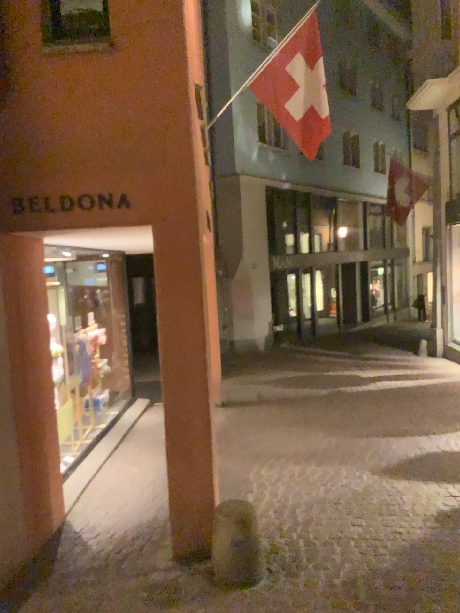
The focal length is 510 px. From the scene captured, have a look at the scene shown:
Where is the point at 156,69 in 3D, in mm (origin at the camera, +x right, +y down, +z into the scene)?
(-433, -1364, 3047)

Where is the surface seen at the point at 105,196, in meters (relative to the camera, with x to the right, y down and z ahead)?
(-0.75, -0.62, 3.11)

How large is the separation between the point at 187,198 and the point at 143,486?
8.95 ft

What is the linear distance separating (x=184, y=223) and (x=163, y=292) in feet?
1.45

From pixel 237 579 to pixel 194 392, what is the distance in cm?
110

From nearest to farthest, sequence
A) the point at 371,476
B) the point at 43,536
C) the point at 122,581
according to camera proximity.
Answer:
the point at 122,581 < the point at 43,536 < the point at 371,476

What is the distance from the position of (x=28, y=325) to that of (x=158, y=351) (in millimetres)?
938

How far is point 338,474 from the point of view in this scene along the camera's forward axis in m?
4.76

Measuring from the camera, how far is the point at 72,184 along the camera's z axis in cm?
310

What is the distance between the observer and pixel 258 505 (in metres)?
4.14

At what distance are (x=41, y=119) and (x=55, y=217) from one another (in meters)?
0.58

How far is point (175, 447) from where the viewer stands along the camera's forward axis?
3.22 metres

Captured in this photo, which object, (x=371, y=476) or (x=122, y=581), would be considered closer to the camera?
(x=122, y=581)

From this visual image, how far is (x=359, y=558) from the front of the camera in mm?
3268

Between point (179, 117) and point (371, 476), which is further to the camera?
point (371, 476)

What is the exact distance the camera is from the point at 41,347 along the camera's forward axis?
363 centimetres

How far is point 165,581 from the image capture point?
3037 mm

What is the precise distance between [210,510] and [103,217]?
1.93 m

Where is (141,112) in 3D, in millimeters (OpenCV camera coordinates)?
(-522, -1116, 3068)

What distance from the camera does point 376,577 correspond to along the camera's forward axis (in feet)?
9.99

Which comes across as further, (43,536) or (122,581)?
(43,536)

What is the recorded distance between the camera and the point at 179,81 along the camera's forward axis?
305 centimetres

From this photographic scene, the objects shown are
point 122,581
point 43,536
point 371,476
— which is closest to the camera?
point 122,581
